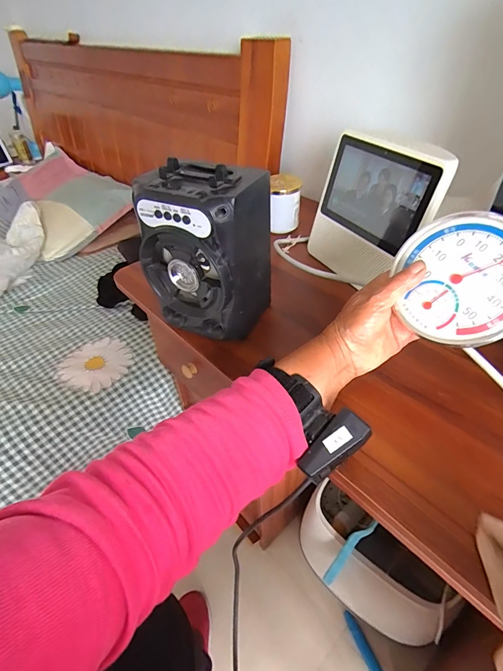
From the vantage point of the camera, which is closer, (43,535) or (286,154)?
(43,535)

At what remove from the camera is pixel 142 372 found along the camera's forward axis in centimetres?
80.0

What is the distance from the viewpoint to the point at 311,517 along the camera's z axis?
79.5 centimetres

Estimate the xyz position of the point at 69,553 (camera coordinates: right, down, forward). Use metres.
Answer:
(-0.106, 0.126, 0.214)

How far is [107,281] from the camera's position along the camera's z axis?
90.2cm

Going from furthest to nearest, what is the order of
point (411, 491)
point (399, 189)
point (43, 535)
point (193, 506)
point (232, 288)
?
point (399, 189), point (232, 288), point (411, 491), point (193, 506), point (43, 535)

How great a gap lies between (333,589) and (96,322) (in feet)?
2.61

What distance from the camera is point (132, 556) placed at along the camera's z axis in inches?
9.21

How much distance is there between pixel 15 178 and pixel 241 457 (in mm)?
1900

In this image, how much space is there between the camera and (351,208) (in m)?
0.53

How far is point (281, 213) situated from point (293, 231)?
0.05 metres

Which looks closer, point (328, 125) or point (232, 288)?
point (232, 288)

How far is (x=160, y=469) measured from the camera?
0.906 ft

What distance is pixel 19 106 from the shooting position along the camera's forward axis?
5.315ft

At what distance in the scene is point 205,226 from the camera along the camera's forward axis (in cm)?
35.9

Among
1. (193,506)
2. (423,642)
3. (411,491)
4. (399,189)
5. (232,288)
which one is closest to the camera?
(193,506)

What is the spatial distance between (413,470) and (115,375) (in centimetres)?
61.8

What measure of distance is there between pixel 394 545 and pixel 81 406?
67.0cm

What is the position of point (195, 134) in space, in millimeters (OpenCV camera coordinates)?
(-135, -479, 879)

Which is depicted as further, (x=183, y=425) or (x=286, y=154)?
(x=286, y=154)

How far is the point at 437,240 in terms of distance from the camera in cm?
35.4

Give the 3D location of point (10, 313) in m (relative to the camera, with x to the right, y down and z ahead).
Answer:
(-0.635, -0.059, 0.974)

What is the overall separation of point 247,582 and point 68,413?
0.57 m
